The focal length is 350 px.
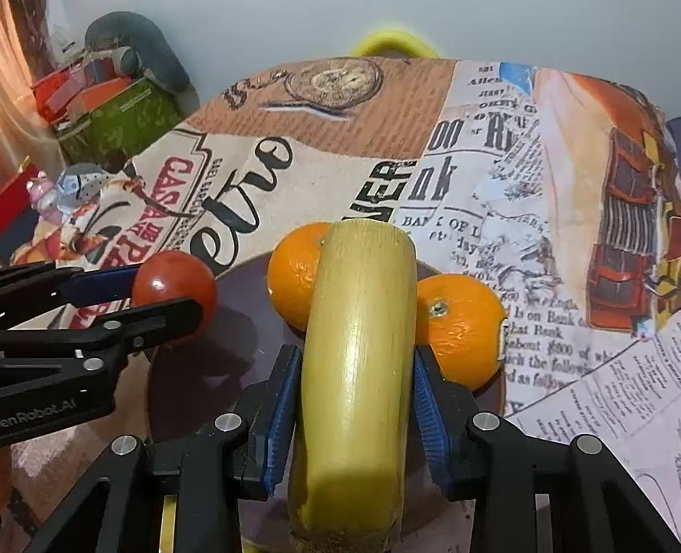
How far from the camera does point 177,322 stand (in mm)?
143

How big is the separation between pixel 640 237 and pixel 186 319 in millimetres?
312

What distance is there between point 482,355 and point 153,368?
0.176 meters

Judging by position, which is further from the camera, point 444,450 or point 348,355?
point 348,355

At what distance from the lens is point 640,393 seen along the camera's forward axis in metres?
0.134

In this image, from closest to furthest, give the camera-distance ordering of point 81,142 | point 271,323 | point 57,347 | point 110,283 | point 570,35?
1. point 57,347
2. point 110,283
3. point 271,323
4. point 570,35
5. point 81,142

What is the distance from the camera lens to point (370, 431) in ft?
0.295

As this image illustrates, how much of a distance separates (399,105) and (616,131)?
25.2cm

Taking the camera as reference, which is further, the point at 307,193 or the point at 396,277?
the point at 307,193

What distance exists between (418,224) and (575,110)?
0.230m

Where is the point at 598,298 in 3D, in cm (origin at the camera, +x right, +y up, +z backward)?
(16.4, -1.5, -18.0)

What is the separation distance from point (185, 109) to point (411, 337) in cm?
168.2

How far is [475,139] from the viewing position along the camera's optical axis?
29.4 centimetres

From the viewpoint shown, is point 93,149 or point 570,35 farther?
point 93,149

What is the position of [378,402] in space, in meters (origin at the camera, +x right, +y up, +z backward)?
(0.010, -0.035, -0.094)

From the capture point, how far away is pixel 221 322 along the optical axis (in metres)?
0.213

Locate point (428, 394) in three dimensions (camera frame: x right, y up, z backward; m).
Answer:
(0.023, -0.032, -0.089)

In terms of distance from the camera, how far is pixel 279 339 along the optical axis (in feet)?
0.688

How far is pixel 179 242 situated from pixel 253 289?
110 mm

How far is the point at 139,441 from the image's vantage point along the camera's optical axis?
0.068m

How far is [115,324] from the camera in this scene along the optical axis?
11.3 centimetres

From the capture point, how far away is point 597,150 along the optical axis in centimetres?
24.2

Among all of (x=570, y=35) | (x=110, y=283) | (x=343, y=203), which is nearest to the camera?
(x=110, y=283)
